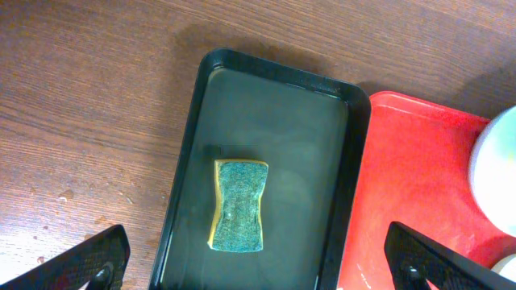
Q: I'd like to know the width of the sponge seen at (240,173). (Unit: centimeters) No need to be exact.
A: ~5 centimeters
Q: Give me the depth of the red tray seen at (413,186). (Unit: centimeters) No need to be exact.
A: ~34 centimeters
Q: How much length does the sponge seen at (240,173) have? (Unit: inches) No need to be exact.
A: ~4 inches
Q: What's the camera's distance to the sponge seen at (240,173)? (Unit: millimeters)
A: ~270 millimeters
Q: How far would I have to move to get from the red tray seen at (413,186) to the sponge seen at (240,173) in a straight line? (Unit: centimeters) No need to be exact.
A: ~23 centimeters
